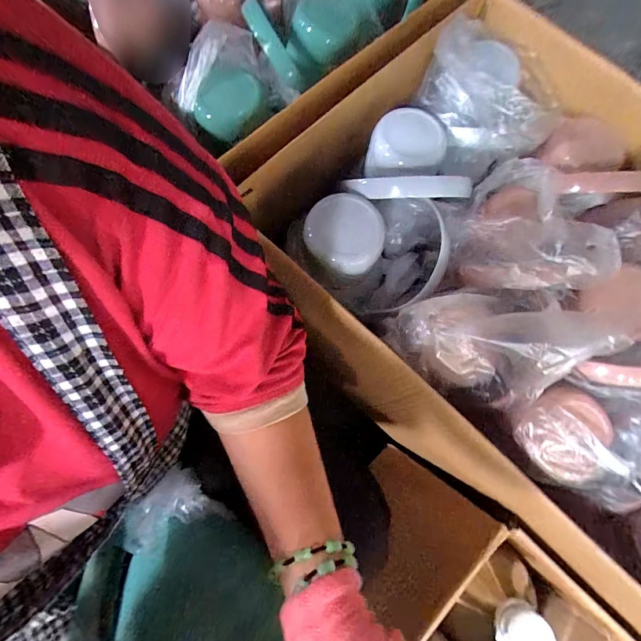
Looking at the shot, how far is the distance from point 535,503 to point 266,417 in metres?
0.287

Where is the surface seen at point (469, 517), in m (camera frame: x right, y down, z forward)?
(0.181, 0.239, 0.423)

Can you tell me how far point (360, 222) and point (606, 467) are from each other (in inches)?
14.19

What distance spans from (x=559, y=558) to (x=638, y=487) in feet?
0.369

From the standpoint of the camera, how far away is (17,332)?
13.8 centimetres

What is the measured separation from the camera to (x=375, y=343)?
1.205ft

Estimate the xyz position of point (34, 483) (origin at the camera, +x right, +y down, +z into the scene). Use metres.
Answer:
(-0.145, 0.083, 0.177)

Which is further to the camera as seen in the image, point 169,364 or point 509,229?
point 509,229

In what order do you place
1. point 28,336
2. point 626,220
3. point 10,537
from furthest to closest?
point 626,220, point 10,537, point 28,336

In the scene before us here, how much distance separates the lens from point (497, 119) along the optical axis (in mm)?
401

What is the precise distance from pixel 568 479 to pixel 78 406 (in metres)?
0.432

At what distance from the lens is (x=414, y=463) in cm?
52.3

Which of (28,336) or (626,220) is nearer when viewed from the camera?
(28,336)

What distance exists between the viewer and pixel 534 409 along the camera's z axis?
1.184 ft

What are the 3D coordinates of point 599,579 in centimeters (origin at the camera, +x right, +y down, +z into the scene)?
(28.4, 26.4, 35.5)

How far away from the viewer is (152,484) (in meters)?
0.317

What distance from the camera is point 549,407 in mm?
358

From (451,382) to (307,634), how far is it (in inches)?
10.44

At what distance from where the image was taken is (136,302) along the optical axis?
6.67 inches

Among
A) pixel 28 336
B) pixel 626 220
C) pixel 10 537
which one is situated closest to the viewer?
pixel 28 336

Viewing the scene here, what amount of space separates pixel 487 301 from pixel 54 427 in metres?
0.393

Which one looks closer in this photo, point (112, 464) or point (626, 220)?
point (112, 464)

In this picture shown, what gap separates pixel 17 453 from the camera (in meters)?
0.166
